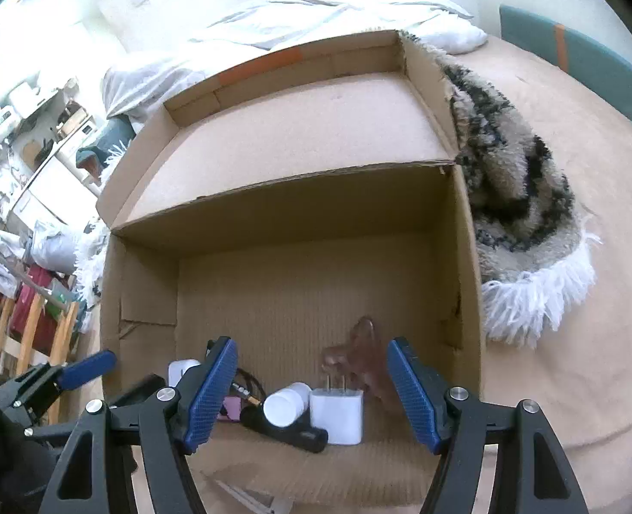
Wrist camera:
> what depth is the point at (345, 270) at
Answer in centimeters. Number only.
22.6
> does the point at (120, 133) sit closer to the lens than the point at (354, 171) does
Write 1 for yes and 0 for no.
0
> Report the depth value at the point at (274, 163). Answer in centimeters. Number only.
15.4
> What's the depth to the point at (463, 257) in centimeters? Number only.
12.2
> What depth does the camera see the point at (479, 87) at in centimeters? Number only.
17.1
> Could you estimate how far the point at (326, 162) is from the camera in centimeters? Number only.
14.1
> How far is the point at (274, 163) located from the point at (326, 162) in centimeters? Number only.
3.4
